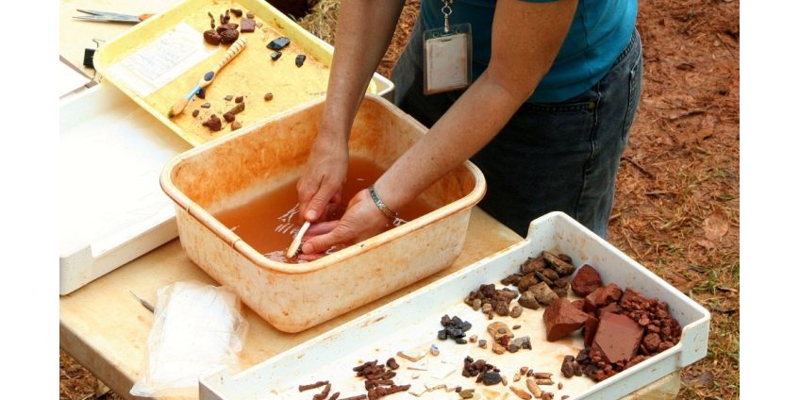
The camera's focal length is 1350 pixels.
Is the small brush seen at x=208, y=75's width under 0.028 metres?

Yes

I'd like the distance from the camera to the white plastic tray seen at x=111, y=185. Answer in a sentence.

Along the camera's viewing axis, the white plastic tray seen at x=111, y=185 is 1.77 metres out.

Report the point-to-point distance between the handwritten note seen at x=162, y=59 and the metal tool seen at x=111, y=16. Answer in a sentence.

distance from the handwritten note seen at x=162, y=59 to the metal tool seen at x=111, y=16 is roughly 0.29 metres

